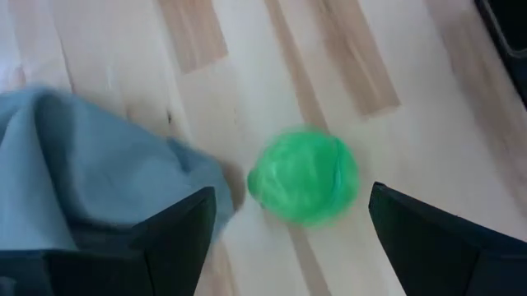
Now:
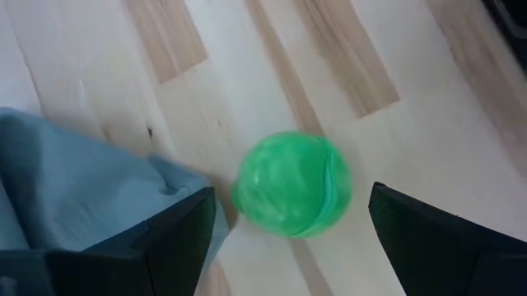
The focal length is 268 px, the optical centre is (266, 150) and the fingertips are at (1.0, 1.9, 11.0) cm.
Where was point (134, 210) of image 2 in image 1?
[152, 186]
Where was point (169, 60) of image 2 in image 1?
[192, 53]
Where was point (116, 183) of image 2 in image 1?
[138, 161]
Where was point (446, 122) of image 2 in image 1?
[442, 129]
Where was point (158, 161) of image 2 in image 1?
[175, 145]
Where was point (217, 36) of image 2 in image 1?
[238, 35]
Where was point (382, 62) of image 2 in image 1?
[387, 69]
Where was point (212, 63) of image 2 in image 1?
[232, 59]
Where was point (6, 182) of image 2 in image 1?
[44, 150]
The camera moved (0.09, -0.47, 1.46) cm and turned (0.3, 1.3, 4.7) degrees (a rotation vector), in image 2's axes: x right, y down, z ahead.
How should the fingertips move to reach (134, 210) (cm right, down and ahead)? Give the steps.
In image 1: (152, 186)
Lens distortion: small
Without the rotation = (152, 186) rotated by (-0.3, -1.3, -4.7) degrees = (148, 197)
Disparity in x = 148 - 134 = 14 px
Pixels from centre = 148 - 266 = -118 px
Depth = (focal length · move right - pixels from centre · move ahead) / disparity = (268 · 0.09 - (-118) · 1.46) / 14 = (24.12 - (-172.28)) / 14 = 196.4 / 14 = 14.0 cm
Right of the camera = (x - centre x) · depth / focal length = (134 - 266) · 14.0 / 268 = -6.9 cm
Down from the camera = (y - centre y) · depth / focal length = (210 - 150) · 14.0 / 268 = 3.1 cm
From the fingertips = (right, down, depth) - fingertips = (-6.9, 3.1, 14.0) - (1.0, 1.9, 11.0) = (-7.9, 1.2, 3.0) cm
Between the fingers? no
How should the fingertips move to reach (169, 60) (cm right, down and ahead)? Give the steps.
In image 1: (192, 53)
Lens distortion: small
Without the rotation = (192, 53) rotated by (-0.3, -1.3, -4.7) degrees = (178, 61)
Disparity in x = 178 - 169 = 9 px, too small to triangulate
Depth ≈ 17.4 cm
Right of the camera = (x - centre x) · depth / focal length = (169 - 266) · 17.4 / 268 = -6.3 cm
Down from the camera = (y - centre y) · depth / focal length = (60 - 150) · 17.4 / 268 = -5.8 cm
From the fingertips = (right, down, depth) - fingertips = (-6.3, -5.8, 17.4) - (1.0, 1.9, 11.0) = (-7.3, -7.7, 6.4) cm
Between the fingers? no
